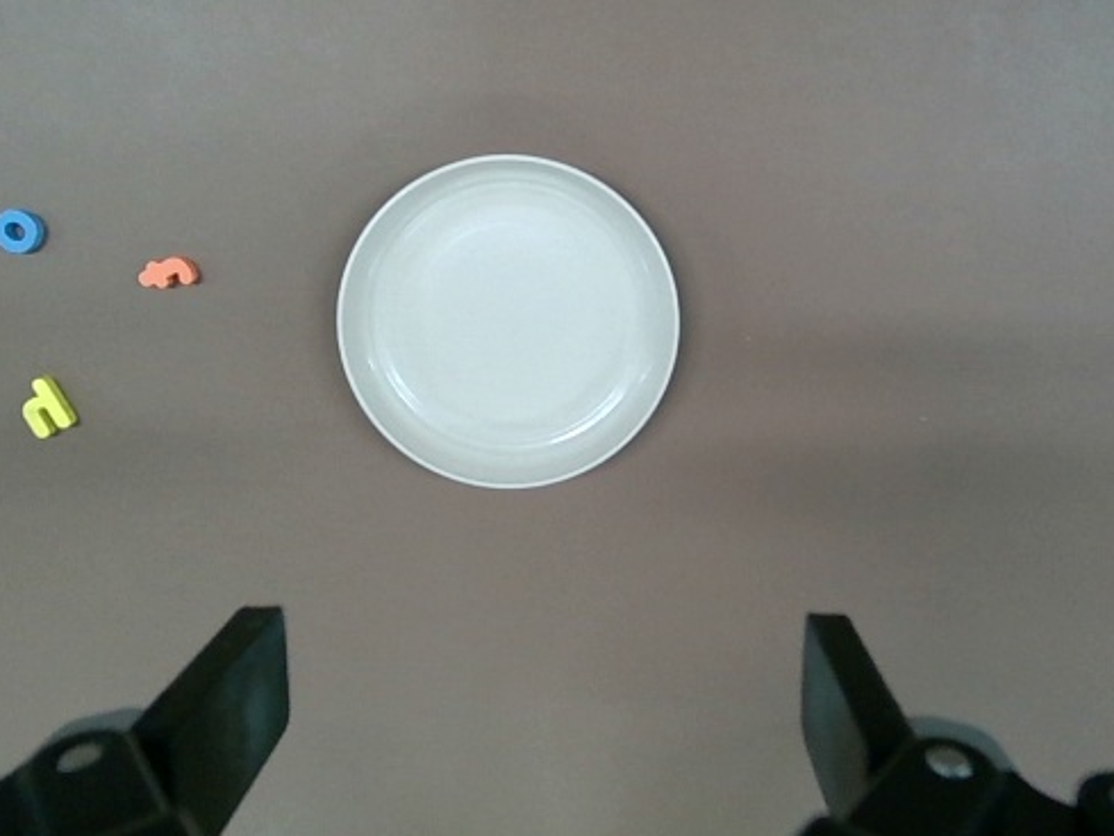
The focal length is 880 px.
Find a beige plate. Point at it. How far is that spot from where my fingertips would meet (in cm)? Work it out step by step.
Where the fingertips would meet: at (552, 632), depth ≈ 16.4 cm
Beige plate: at (508, 321), depth ≈ 53.6 cm
Ahead = object depth − fingertip depth = 53.6 − 16.4 = 37.2 cm
Right of the fingertips ≈ -5.1 cm
Down from the fingertips ≈ -5.4 cm
Straight-line distance = √(ahead² + right² + down²) = √(37.2² + (-5.1)² + (-5.4)²) = 37.9 cm
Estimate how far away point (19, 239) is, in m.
0.51
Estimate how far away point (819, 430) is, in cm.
56.2
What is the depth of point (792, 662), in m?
0.59
